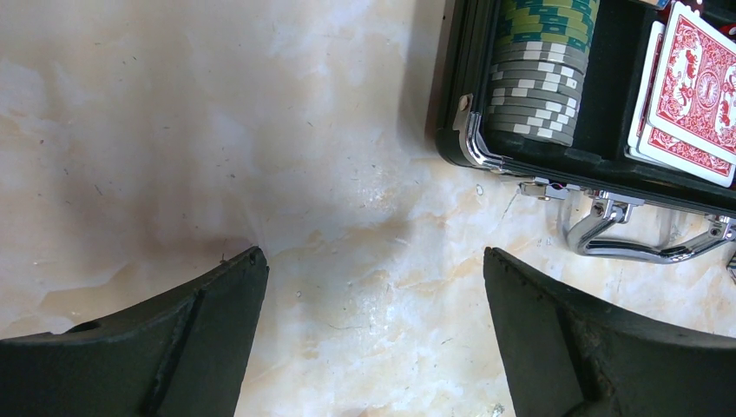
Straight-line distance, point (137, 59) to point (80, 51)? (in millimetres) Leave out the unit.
17

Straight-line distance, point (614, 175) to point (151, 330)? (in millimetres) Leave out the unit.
199

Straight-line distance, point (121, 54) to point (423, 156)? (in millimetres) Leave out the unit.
125

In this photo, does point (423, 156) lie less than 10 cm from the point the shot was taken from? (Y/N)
N.

